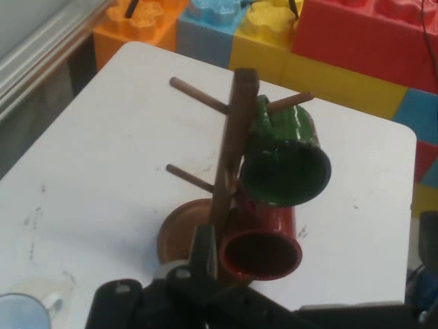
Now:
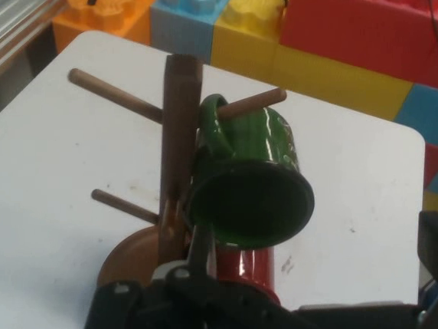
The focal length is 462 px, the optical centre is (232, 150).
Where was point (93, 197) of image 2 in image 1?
[167, 170]
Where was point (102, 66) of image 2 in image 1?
[145, 71]
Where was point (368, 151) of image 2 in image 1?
[369, 144]
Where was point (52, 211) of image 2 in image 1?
[116, 188]
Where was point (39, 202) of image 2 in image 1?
[105, 181]
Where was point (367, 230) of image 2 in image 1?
[367, 207]
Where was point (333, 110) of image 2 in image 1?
[339, 110]
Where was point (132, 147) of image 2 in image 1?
[174, 139]
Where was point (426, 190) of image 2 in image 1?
[419, 184]
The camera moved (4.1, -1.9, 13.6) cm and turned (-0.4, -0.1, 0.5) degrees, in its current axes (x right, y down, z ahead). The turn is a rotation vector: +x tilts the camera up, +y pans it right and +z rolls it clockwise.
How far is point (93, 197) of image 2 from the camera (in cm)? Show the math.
Same point in image 1: (167, 170)
Lens distortion: small
Without the rotation = (167, 170) rotated by (0.4, 0.1, -0.5) degrees = (168, 167)
Disparity in x = 168 - 93 = 75 px
Pixels from centre = 168 - 232 = -64 px
Depth = (focal length × move right - pixels from centre × move ahead) / disparity = (462 × 4.1 - (-64) × 13.6) / 75 = (1894.2 - (-870.4)) / 75 = 2764.6 / 75 = 36.9 cm
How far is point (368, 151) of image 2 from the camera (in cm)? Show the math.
Same point in image 1: (369, 144)
Lens distortion: small
Without the rotation = (369, 144) rotated by (0.4, 0.1, -0.5) degrees = (370, 140)
Disparity in y = 140 - 151 = -11 px
Pixels from centre = 140 - 150 = -10 px
Depth = (focal length × move down - pixels from centre × move ahead) / disparity = (462 × (-1.9) - (-10) × 13.6) / (-11) = (-877.8 - (-136)) / (-11) = -741.8 / (-11) = 67.4 cm
